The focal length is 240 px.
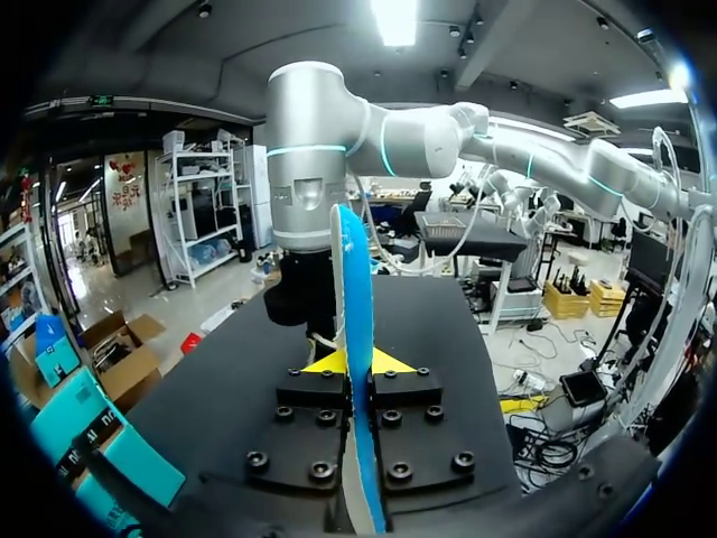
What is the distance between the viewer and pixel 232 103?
3202mm

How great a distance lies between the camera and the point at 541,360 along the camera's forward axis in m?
1.218

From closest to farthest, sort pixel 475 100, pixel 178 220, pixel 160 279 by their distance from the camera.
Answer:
1. pixel 178 220
2. pixel 160 279
3. pixel 475 100

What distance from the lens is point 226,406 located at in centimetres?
32.3

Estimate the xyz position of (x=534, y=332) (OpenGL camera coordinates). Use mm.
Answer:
(1448, -577, -1518)

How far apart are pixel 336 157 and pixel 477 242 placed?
4.201ft

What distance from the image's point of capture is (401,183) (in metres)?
4.572

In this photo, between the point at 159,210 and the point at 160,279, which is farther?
the point at 160,279

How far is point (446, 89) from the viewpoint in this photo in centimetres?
340.5

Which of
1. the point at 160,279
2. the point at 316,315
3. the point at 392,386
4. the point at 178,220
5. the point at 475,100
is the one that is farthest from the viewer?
the point at 475,100

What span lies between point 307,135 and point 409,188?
183.28 inches

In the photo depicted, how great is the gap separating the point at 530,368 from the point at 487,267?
112.4 cm

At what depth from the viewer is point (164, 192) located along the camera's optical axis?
89.70 inches

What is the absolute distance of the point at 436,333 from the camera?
1.744 ft

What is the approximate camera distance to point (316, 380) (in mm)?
79

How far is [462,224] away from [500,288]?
0.549 meters

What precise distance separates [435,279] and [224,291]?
8.377 ft

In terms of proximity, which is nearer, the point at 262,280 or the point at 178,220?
the point at 262,280

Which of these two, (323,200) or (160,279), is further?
(160,279)

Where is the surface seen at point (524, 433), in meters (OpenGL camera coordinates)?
(0.744, -0.773, -0.662)

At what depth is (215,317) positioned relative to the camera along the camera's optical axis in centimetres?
146.1

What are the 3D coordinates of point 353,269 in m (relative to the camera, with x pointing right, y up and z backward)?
(-0.003, -0.002, -0.087)

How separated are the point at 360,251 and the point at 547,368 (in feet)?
5.967
